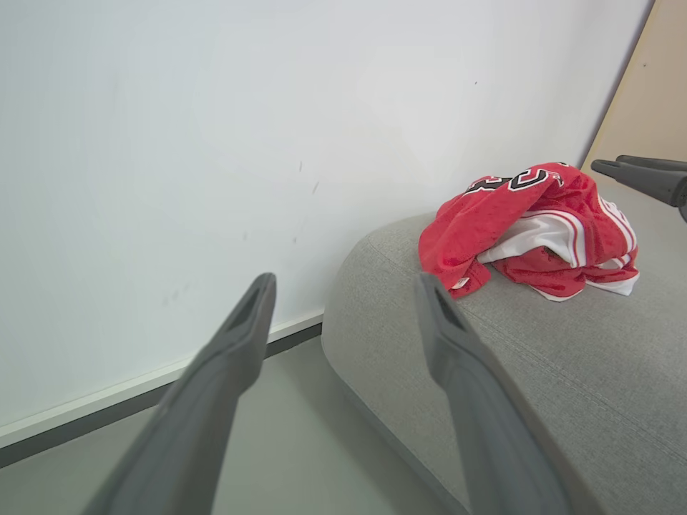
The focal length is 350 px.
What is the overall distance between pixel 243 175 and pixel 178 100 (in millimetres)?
118

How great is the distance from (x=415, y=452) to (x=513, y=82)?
795 mm

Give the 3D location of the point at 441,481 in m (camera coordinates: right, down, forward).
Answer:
(0.123, 0.280, 0.411)

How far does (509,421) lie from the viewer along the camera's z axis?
64 millimetres

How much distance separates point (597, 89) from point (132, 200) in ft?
4.624

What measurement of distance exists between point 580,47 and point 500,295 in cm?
93.1

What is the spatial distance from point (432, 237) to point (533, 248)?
106 millimetres

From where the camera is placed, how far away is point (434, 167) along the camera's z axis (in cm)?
73.6

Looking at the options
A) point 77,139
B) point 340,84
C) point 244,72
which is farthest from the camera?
point 340,84

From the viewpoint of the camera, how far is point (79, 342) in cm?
41.6

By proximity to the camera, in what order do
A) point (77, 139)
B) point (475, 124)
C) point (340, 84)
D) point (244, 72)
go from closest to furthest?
point (77, 139)
point (244, 72)
point (340, 84)
point (475, 124)

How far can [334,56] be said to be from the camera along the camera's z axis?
47.6 cm

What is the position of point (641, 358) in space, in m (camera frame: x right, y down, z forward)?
(0.289, 0.098, 0.317)

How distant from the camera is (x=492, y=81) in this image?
2.400 feet

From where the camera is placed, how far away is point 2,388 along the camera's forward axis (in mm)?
377

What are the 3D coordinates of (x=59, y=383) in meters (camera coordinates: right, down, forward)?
(-0.362, 0.160, 0.418)

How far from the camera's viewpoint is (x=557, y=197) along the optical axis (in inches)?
14.91

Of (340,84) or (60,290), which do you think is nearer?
(60,290)

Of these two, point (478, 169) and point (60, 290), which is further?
point (478, 169)

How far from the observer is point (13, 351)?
0.370 metres

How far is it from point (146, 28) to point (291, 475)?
0.571 meters

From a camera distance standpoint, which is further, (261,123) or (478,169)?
(478,169)

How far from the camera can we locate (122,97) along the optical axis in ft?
1.126
